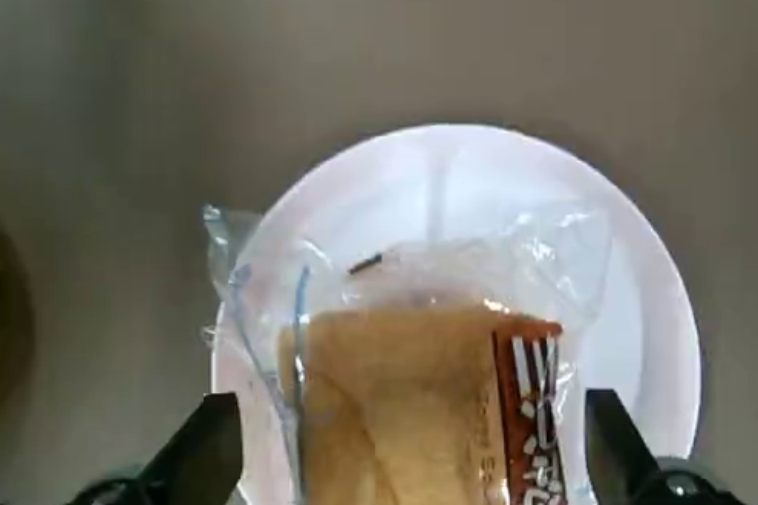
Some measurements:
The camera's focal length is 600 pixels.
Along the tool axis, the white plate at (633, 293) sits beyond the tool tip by 8.1 cm.
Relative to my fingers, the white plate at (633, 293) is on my right.
